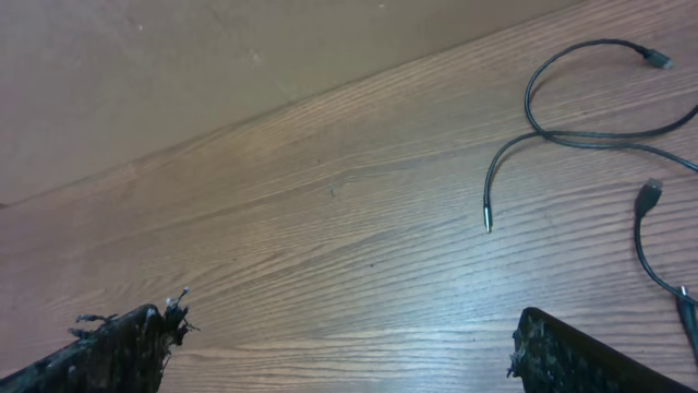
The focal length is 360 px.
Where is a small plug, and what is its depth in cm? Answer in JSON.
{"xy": [658, 59], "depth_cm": 40.2}
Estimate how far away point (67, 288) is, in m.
0.677
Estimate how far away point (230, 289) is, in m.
0.529
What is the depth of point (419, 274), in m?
0.432
